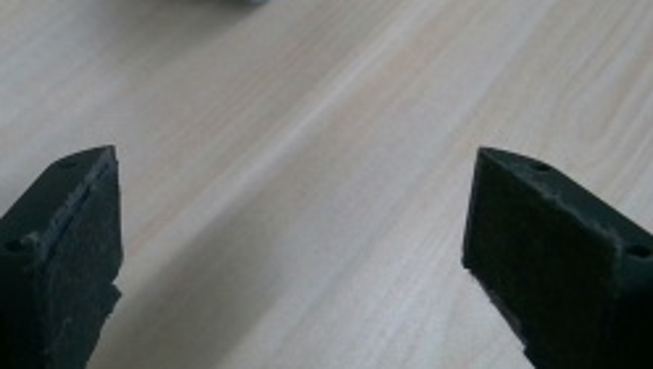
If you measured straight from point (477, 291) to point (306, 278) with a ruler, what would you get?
5.1 centimeters
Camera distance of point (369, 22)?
18.7 centimeters
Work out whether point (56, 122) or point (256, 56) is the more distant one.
point (256, 56)
